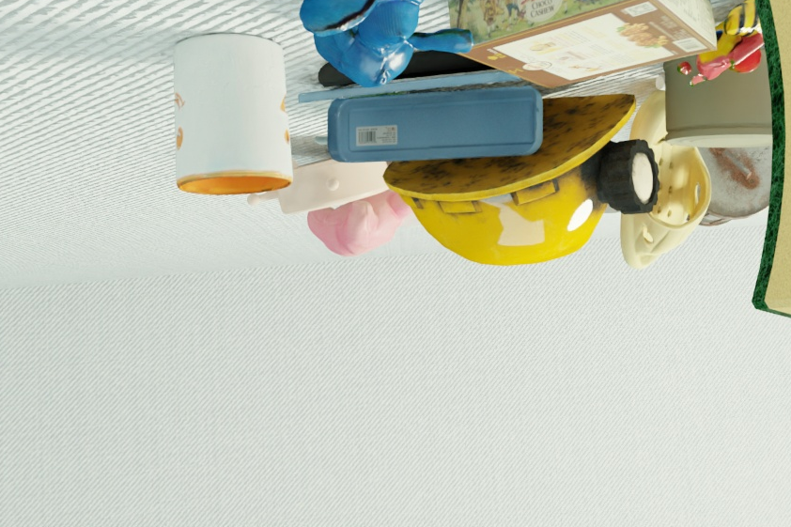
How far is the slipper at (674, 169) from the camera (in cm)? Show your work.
Opposite edges: (660, 91), (640, 269)
Real size parallel to the image plane ≈ 19.6 cm
Size in pixels = √((660 - 640)² + (269 - 91)²) = 179 px
Focal length ≈ 860 px
Distance from the camera = focal length × real size / size in pixels = 860 × 19.6 / 179 = 94.2 cm
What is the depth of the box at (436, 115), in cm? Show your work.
Opposite edges: (327, 123), (543, 115)
Real size parallel to the image plane ≈ 18.3 cm
Size in pixels = √((543 - 327)² + (123 - 115)²) = 216 px
Distance from the camera = focal length × real size / size in pixels = 860 × 18.3 / 216 = 72.9 cm
